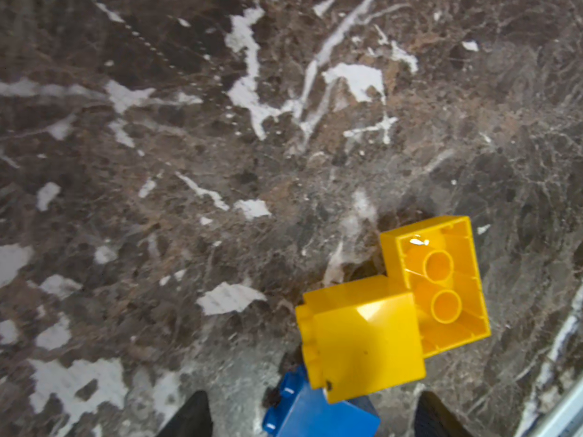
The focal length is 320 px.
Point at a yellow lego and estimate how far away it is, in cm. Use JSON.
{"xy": [356, 318], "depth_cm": 11.5}
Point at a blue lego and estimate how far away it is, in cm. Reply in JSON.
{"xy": [321, 433], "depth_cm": 13.2}
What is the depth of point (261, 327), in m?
0.14
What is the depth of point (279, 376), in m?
0.14
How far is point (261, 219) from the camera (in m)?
0.14
